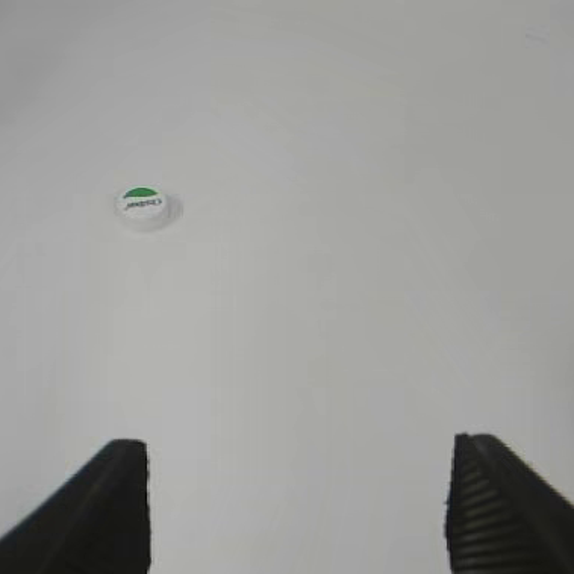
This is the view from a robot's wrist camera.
Input: Tell me the gap between the fingertips and the white cap near <141, 205>.
(A) 224 mm
(B) 69 mm
(C) 403 mm
(D) 124 mm
Output: (C)
